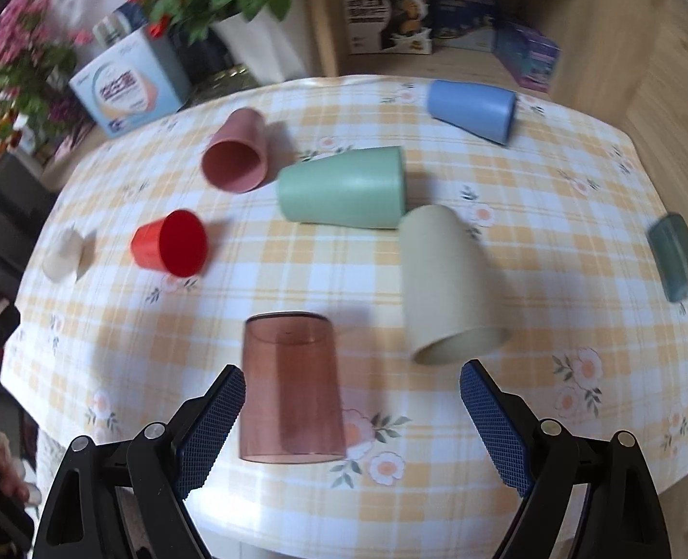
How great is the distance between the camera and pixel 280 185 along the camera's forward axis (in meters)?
0.24

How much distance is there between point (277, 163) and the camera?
1.078ft

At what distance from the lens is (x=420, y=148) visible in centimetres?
31.4

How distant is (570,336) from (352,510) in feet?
0.75

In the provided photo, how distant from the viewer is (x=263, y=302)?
0.823 feet

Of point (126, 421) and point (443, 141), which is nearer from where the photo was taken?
point (126, 421)

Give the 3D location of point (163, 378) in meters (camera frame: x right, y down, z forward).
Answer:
(-0.168, 0.090, 0.230)

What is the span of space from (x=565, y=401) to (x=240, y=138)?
37.6 centimetres

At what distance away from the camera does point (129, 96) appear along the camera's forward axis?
1.484ft

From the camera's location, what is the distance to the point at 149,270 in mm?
287

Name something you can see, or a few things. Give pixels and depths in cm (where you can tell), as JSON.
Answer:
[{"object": "translucent brown cup", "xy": [290, 390]}, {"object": "dark teal cup", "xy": [679, 265]}, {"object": "cream cup", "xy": [444, 284], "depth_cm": 17.3}]

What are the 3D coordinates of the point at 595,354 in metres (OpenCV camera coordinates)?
(0.225, 0.065, 0.189)

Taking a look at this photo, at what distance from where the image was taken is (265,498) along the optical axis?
178 mm

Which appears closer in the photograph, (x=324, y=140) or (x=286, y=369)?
(x=286, y=369)

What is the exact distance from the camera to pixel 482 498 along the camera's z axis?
0.16 m

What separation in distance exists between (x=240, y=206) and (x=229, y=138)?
7.7 cm

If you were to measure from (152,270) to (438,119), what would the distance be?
382mm

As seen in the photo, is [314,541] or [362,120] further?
[362,120]
